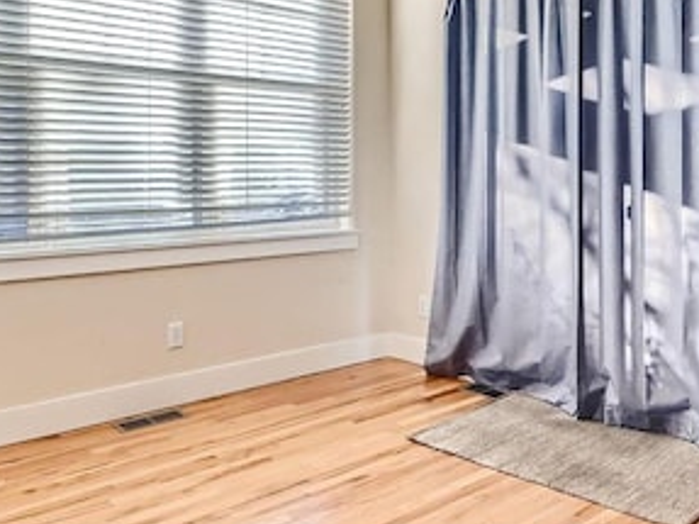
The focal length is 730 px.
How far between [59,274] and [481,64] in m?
2.23

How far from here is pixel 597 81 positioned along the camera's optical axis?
3158 millimetres

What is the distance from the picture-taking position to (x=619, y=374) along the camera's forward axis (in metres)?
3.16

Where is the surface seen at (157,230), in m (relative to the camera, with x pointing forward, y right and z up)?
(3.50, -0.90, 0.16)

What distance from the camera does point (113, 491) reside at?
2.71 meters

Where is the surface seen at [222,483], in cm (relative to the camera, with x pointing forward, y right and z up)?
(276, -45, -78)

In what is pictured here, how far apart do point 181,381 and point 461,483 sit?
1491 millimetres

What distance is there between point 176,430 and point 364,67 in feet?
7.25

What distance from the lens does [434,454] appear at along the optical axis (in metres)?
2.99

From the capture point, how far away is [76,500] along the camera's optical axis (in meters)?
2.64

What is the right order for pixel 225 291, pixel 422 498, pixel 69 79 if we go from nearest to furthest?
pixel 422 498 < pixel 69 79 < pixel 225 291

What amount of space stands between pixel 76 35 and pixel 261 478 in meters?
1.99

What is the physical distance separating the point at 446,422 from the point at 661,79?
5.68ft

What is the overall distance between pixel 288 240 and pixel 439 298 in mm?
879

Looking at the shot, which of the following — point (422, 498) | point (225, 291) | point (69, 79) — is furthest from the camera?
point (225, 291)

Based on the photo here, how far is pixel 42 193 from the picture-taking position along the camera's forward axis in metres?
3.13

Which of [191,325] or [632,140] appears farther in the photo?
[191,325]

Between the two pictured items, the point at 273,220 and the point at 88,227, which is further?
the point at 273,220

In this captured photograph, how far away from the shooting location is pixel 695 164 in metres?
2.81

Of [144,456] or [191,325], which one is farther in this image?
[191,325]

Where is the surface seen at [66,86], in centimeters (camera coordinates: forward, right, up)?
(312, -121, 76)

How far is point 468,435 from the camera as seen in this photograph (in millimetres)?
3165

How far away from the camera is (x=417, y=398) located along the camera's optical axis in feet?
12.1
